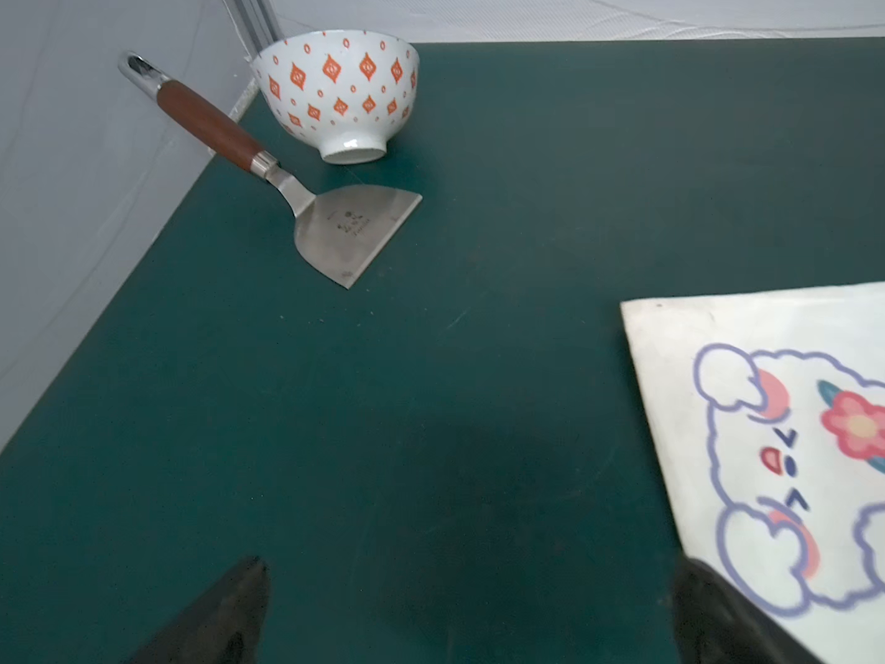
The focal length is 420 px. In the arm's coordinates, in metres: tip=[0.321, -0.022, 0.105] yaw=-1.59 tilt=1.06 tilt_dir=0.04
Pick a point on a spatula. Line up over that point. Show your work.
Spatula: at (342, 229)
Going straight down, the gripper lands at: (492, 615)
Error right in the image: about -0.100 m
Error up in the image: about 0.224 m
Image right, in the arm's axes = (cos(yaw), sin(yaw)) = (cos(-1.59), sin(-1.59)) = (-0.019, -1.000)
Image up, in the arm's axes = (-sin(yaw), cos(yaw)) = (1.000, -0.019)
Move = error right * image right + error up * image up = -0.100 * (-0.019, -1.000) + 0.224 * (1.000, -0.019) = (0.226, 0.096) m
New position = tip + move = (0.321, -0.022) + (0.226, 0.096) = (0.547, 0.074) m
Length of the move = sqrt(0.226^2 + 0.096^2) = 0.246 m
Lined up already (within 0.02 m)? 0.246 >= 0.02, so no
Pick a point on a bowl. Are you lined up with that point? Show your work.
Bowl: at (336, 91)
Going straight down, the gripper lands at: (492, 615)
Error right in the image: about -0.088 m
Error up in the image: about 0.267 m
Image right, in the arm's axes = (cos(yaw), sin(yaw)) = (cos(-1.59), sin(-1.59)) = (-0.019, -1.000)
Image up, in the arm's axes = (-sin(yaw), cos(yaw)) = (1.000, -0.019)
Move = error right * image right + error up * image up = -0.088 * (-0.019, -1.000) + 0.267 * (1.000, -0.019) = (0.269, 0.083) m
New position = tip + move = (0.321, -0.022) + (0.269, 0.083) = (0.590, 0.061) m
Length of the move = sqrt(0.269^2 + 0.083^2) = 0.282 m
Lined up (within 0.02 m)? 0.282 >= 0.02, so no
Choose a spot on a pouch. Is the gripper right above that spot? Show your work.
Pouch: at (847, 475)
Going straight down, the gripper lands at: (492, 615)
Error right in the image: about 0.156 m
Error up in the image: about 0.048 m
Image right, in the arm's axes = (cos(yaw), sin(yaw)) = (cos(-1.59), sin(-1.59)) = (-0.019, -1.000)
Image up, in the arm's axes = (-sin(yaw), cos(yaw)) = (1.000, -0.019)
Move = error right * image right + error up * image up = 0.156 * (-0.019, -1.000) + 0.048 * (1.000, -0.019) = (0.045, -0.157) m
New position = tip + move = (0.321, -0.022) + (0.045, -0.157) = (0.366, -0.179) m
Length of the move = sqrt(0.045^2 + (-0.157)^2) = 0.163 m
Lined up (within 0.02 m)? 0.163 >= 0.02, so no
